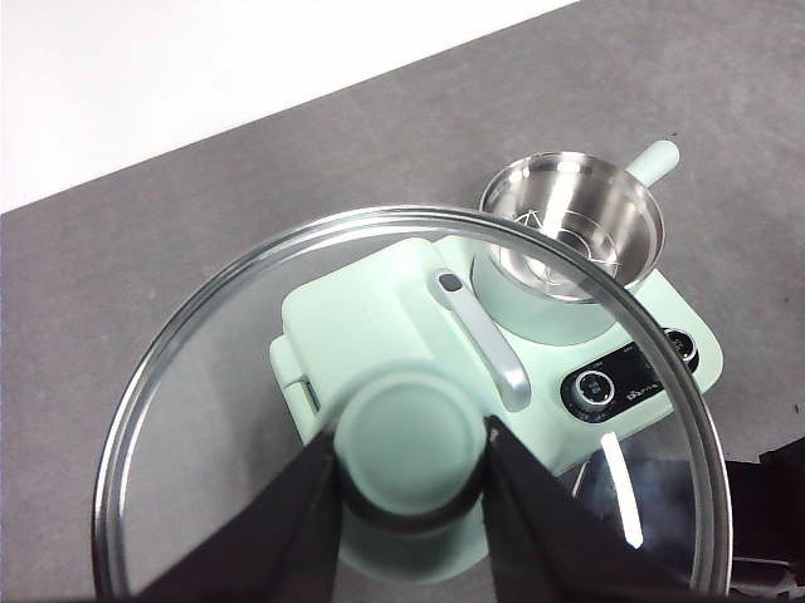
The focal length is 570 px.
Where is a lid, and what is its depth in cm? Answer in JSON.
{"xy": [350, 325], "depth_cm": 50.8}
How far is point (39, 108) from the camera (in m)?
0.606
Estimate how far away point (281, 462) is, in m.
0.524
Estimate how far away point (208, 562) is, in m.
0.073
